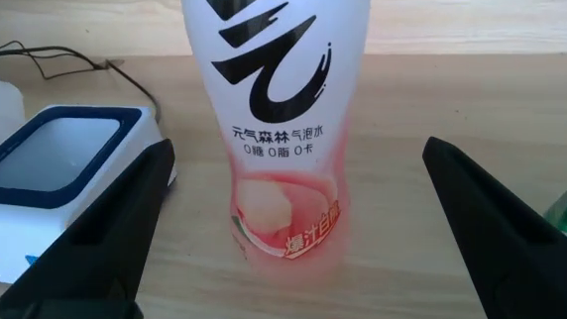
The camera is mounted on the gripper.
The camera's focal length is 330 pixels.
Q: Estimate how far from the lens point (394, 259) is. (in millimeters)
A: 197 millimeters
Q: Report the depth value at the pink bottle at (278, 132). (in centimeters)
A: 11.2 centimeters
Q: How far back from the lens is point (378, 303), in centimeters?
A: 17.5 centimeters
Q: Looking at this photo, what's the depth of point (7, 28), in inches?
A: 21.4 inches
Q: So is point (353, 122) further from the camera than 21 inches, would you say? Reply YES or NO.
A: NO
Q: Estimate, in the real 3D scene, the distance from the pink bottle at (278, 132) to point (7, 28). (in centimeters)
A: 67.5 centimeters
